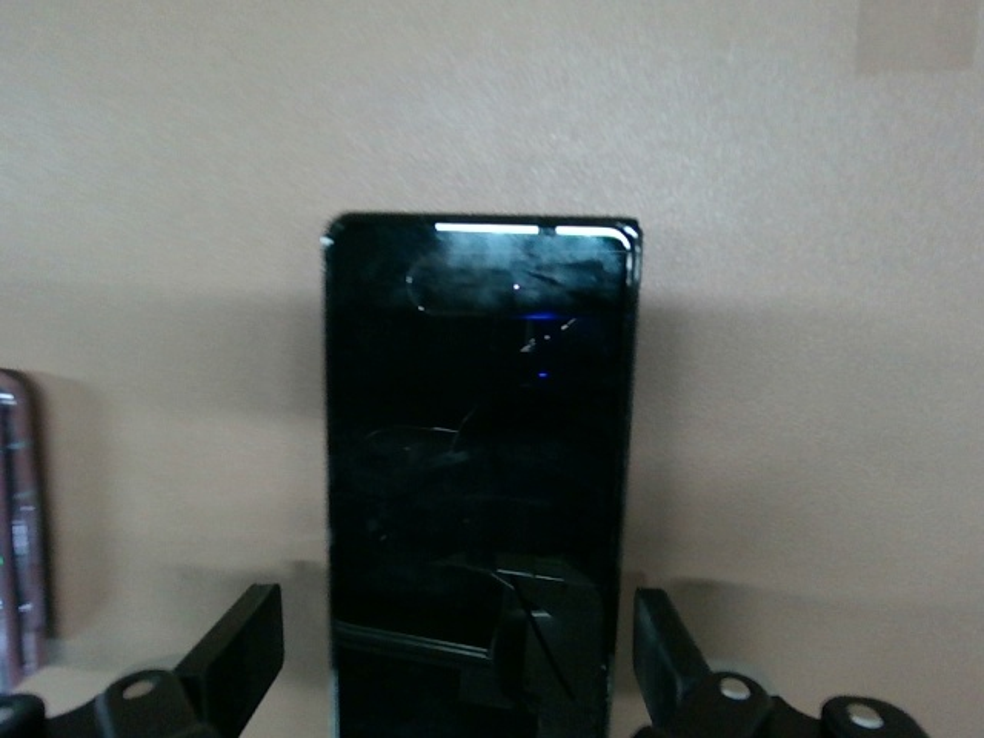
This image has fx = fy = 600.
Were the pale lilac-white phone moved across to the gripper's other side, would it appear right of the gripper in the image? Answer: yes
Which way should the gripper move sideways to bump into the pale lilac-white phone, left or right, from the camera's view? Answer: left
